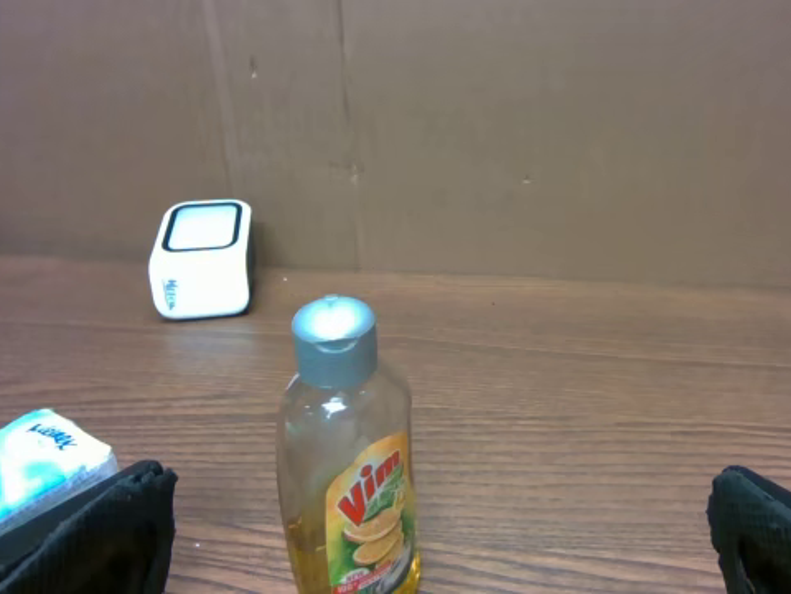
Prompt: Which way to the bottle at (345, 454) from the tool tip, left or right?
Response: left

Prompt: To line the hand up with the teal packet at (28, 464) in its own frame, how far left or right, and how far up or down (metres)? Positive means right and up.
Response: [-0.16, -0.07]

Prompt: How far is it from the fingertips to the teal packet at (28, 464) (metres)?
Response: 0.19

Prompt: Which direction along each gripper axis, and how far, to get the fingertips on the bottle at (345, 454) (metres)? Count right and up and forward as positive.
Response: [-0.04, -0.07, 0.09]

